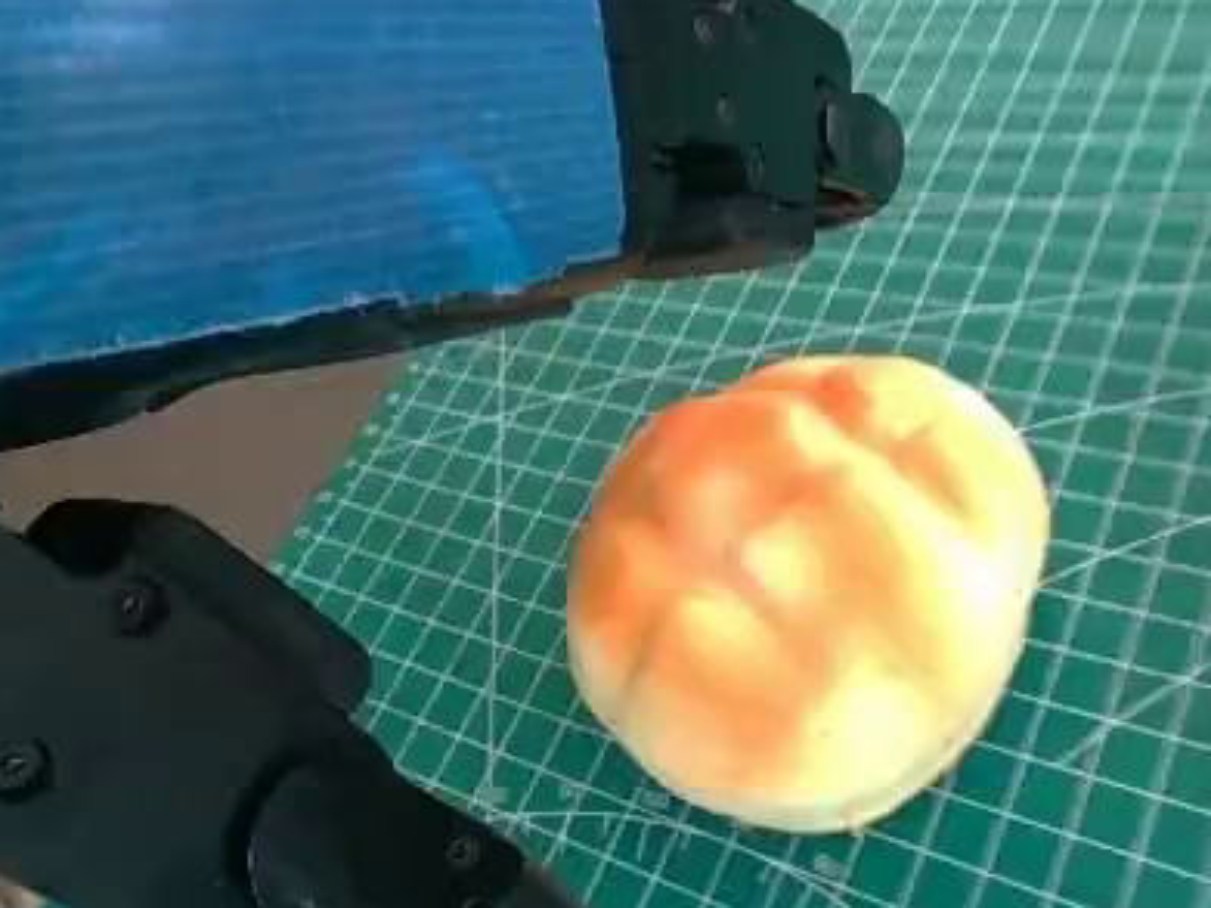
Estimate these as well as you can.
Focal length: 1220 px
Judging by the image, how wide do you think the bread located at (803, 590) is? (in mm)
Approx. 68 millimeters.
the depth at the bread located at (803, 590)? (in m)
Approx. 0.17 meters.
